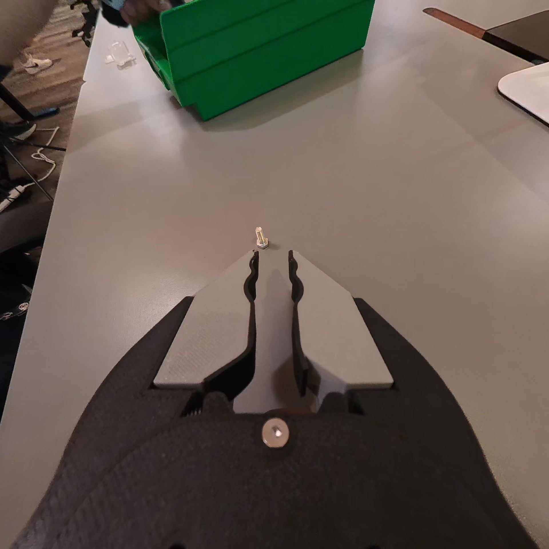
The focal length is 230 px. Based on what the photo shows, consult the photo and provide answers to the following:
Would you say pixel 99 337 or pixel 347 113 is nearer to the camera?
pixel 99 337

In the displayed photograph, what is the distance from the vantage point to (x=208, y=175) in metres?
0.257

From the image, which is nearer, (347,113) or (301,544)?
(301,544)

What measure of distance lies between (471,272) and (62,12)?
6.668 m

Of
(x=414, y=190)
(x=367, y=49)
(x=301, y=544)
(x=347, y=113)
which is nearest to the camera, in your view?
(x=301, y=544)

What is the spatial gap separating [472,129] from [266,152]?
210mm

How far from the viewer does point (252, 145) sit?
27.1 cm

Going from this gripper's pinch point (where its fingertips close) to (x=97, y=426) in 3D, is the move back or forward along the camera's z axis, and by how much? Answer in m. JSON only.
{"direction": "back", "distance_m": 0.099}

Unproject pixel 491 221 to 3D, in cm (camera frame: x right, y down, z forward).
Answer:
(17.1, -4.2, 18.2)

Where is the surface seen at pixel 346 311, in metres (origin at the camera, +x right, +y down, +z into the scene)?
(0.027, 0.014, 0.088)

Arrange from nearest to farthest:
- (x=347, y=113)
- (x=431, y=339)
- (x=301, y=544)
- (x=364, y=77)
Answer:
(x=301, y=544)
(x=431, y=339)
(x=347, y=113)
(x=364, y=77)

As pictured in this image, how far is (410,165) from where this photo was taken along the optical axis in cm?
22.1

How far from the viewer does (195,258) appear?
0.677 ft

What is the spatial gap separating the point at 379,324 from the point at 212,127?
326mm

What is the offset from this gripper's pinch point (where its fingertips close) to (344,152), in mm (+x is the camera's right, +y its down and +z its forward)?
(74, -114, 90)

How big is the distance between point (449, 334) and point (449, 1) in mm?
553

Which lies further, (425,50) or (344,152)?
(425,50)

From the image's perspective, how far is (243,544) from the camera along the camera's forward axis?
0.119ft

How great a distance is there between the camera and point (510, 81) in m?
0.252

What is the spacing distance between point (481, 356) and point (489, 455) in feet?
0.167

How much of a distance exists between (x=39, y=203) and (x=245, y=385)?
1.677 feet

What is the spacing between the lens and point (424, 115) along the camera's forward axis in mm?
252

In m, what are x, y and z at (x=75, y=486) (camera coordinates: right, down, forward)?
(-0.039, 0.041, 0.045)

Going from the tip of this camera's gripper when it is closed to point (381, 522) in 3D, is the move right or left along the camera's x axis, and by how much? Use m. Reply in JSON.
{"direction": "right", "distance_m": 0.018}

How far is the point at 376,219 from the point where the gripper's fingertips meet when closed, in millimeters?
104

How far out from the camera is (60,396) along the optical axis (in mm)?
166

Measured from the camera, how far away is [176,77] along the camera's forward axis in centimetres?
25.5
